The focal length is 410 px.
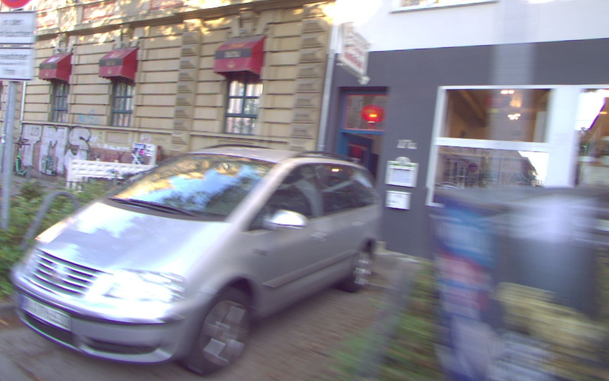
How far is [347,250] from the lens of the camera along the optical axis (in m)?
4.79

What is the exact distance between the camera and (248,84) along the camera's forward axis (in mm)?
10167

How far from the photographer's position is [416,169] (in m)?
7.94

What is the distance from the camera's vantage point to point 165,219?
3.08 metres

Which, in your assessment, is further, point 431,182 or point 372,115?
point 372,115

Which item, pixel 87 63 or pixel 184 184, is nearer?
pixel 184 184

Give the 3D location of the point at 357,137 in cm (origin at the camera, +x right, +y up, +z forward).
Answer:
(120, 116, 944)

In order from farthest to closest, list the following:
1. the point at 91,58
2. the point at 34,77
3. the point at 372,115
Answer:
1. the point at 91,58
2. the point at 372,115
3. the point at 34,77

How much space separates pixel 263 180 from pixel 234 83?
742cm

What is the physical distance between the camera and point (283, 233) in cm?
358

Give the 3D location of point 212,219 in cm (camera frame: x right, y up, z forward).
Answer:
(-71, -22, 318)

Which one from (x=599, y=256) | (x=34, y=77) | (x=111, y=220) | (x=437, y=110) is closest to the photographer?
(x=599, y=256)

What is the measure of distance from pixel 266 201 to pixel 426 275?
4025 mm

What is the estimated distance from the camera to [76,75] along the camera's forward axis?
13.9 m

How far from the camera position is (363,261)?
5.58 m

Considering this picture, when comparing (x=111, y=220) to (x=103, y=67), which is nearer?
(x=111, y=220)

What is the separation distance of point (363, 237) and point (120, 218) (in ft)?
9.72

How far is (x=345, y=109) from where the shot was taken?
29.9 feet

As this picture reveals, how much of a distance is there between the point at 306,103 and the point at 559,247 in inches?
308

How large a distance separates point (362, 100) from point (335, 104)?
2093 millimetres

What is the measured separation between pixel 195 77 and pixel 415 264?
285 inches

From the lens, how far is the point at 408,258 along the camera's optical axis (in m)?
7.86

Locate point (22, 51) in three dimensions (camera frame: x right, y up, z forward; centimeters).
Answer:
(-275, 130, 400)
